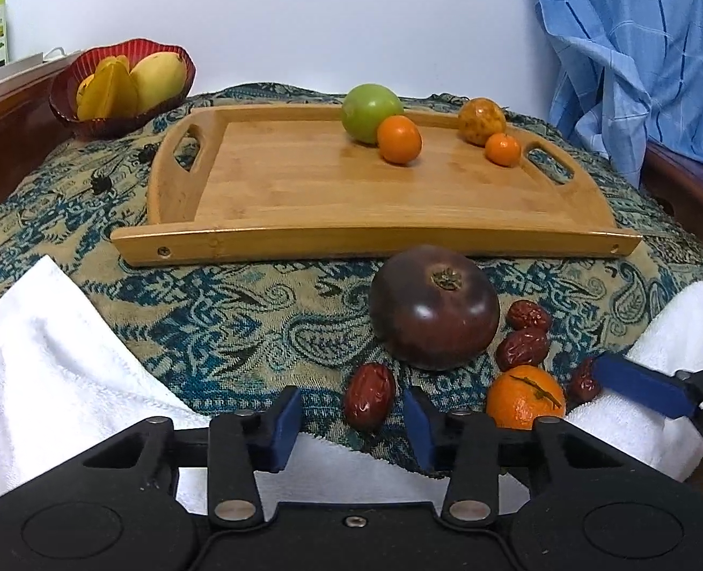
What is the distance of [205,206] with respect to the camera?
0.871 feet

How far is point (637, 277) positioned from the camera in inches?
10.80

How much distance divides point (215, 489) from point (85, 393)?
123mm

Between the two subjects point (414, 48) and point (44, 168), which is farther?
point (414, 48)

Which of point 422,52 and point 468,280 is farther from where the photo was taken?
point 422,52

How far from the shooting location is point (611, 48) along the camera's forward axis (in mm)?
563

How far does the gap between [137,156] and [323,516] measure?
39.1 centimetres

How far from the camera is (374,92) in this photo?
1.120ft

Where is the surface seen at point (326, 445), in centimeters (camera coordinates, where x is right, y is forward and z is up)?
(-1.0, 15.4, -6.5)

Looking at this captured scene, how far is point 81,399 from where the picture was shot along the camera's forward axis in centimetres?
14.2

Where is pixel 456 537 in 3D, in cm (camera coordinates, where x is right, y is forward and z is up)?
(1.7, 5.3, -4.0)

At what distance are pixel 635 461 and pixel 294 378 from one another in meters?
0.148

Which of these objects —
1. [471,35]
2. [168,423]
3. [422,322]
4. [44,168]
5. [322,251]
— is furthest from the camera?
[471,35]

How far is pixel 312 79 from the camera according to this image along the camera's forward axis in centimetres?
70.2

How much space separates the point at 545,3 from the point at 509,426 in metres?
0.837

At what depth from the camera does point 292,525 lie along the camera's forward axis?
5.6 centimetres

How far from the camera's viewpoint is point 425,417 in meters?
0.108

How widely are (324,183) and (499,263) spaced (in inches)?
5.63

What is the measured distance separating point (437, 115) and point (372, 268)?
286 mm

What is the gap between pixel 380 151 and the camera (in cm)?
33.4

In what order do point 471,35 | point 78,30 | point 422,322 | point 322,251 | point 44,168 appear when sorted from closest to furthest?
1. point 422,322
2. point 322,251
3. point 44,168
4. point 78,30
5. point 471,35

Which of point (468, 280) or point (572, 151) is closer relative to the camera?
point (468, 280)

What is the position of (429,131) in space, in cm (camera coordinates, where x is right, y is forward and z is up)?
(8.8, 43.0, 17.6)
